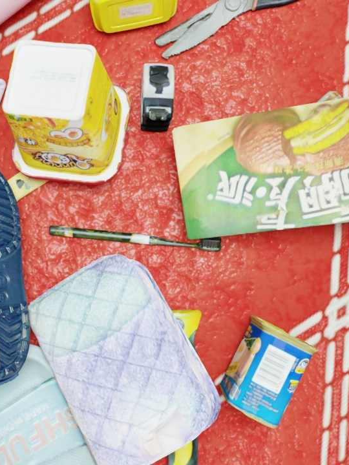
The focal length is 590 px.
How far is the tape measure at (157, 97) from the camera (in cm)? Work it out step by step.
Edges: (158, 63), (156, 131)
True size parallel to the image plane: about 7.1 cm
Apparent size = sqrt((158 - 156)^2 + (131 - 63)^2) = 68 px
Depth = focal length * true size / apparent size = 590 * 7.1 / 68 = 61.6 cm
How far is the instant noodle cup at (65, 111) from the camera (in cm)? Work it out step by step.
Edges: (65, 43), (65, 180)
True size parallel to the image plane: about 13.5 cm
Apparent size = 180 - 43 = 137 px
Depth = focal length * true size / apparent size = 590 * 13.5 / 137 = 58.1 cm
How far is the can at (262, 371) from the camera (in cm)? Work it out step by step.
Edges: (284, 331), (242, 413)
True size parallel to the image plane: about 9.0 cm
Apparent size = sqrt((284 - 242)^2 + (413 - 331)^2) = 92 px
Depth = focal length * true size / apparent size = 590 * 9.0 / 92 = 57.7 cm
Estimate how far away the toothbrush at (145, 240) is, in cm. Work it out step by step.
Edges: (49, 232), (220, 244)
True size parallel to the image plane: about 18.4 cm
Apparent size = sqrt((220 - 49)^2 + (244 - 232)^2) = 171 px
Depth = focal length * true size / apparent size = 590 * 18.4 / 171 = 63.5 cm
